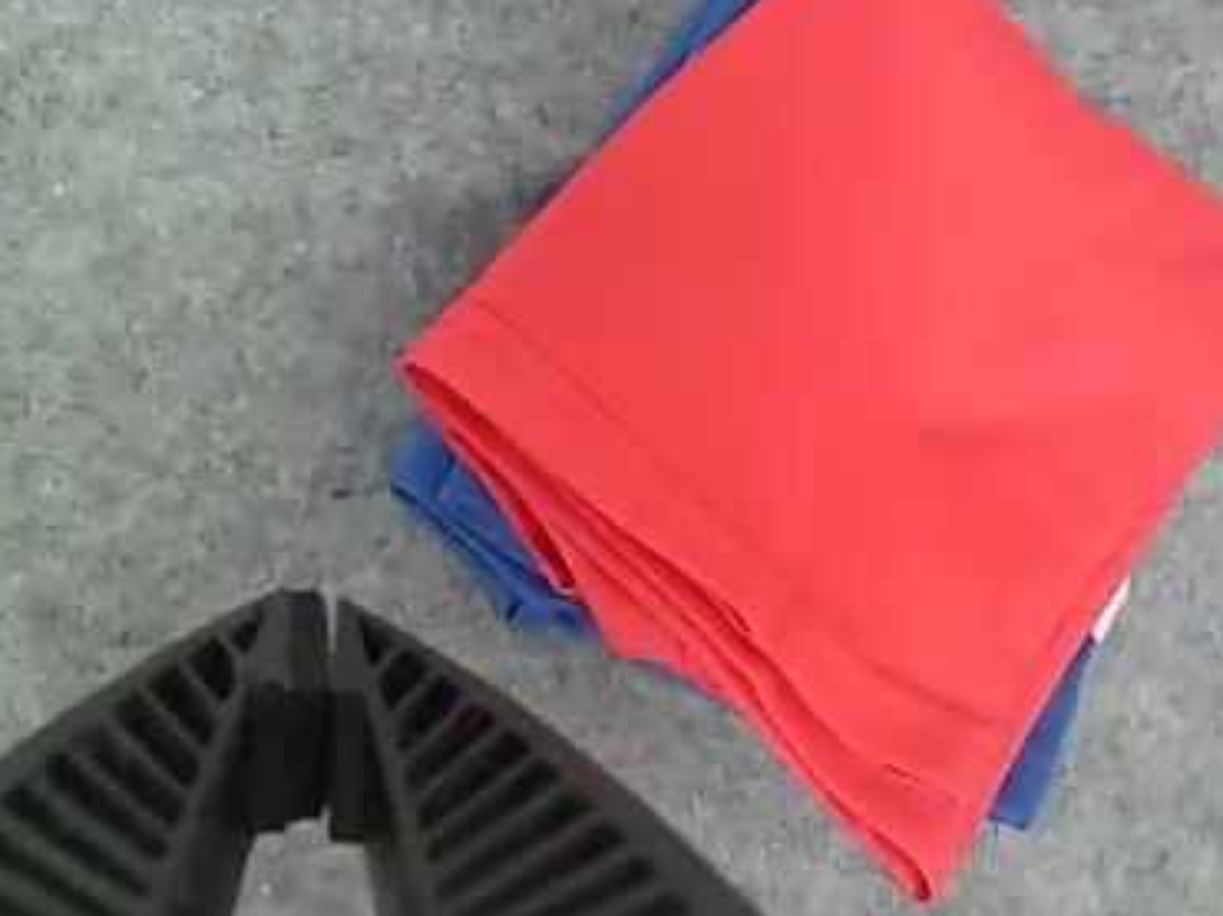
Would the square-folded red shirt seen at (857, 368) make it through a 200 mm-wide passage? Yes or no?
Yes
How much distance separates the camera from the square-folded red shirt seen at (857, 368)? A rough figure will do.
In this image, the depth of the square-folded red shirt seen at (857, 368) is roughly 0.31 m.
